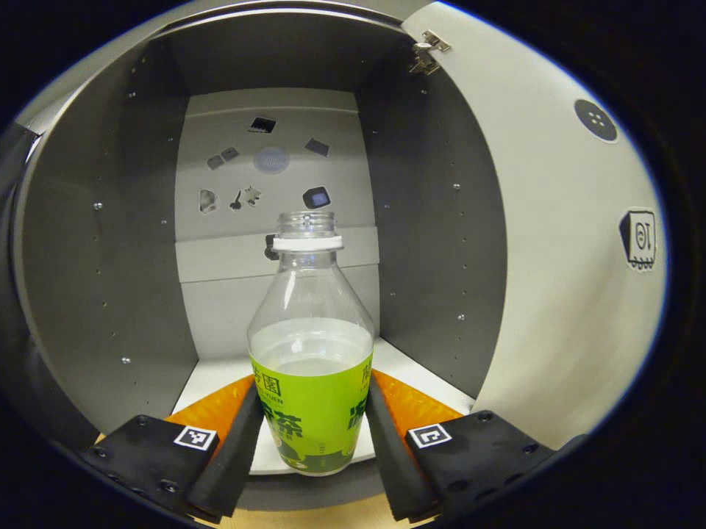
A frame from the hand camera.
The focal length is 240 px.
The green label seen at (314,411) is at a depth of 3.3 inches.
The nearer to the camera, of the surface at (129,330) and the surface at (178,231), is the surface at (129,330).
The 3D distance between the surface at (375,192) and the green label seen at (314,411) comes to 15.6 inches.
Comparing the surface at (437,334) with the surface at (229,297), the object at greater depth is the surface at (229,297).
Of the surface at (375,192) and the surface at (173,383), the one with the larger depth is the surface at (375,192).
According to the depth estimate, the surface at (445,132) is 8.4 inches from the camera.
